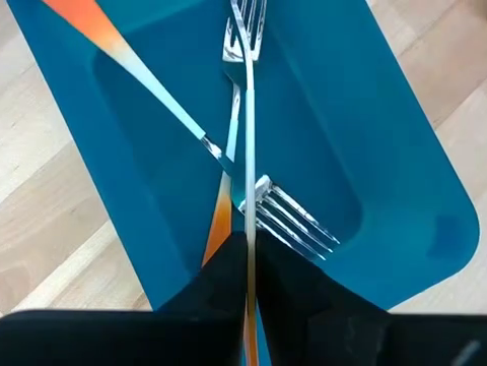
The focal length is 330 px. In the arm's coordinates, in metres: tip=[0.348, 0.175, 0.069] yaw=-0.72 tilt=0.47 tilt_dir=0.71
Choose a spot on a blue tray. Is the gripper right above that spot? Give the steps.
Blue tray: at (350, 153)
Where the gripper would land: (226, 236)
Gap right in the picture ≈ 0.070 m
Gap up in the picture ≈ 0.046 m
Picture right, in the arm's axes = (cos(yaw), sin(yaw)) = (cos(-0.72), sin(-0.72)) = (0.752, -0.659)
Picture up, in the arm's axes = (-sin(yaw), cos(yaw)) = (0.659, 0.752)
Move = gap right * picture right + gap up * picture up = 0.070 * (0.752, -0.659) + 0.046 * (0.659, 0.752) = (0.083, -0.012) m
New position = tip + move = (0.348, 0.175) + (0.083, -0.012) = (0.431, 0.163) m
Length of the move = sqrt(0.083^2 + (-0.012)^2) = 0.084 m
Lined up (within 0.02 m)? 0.084 >= 0.02, so no
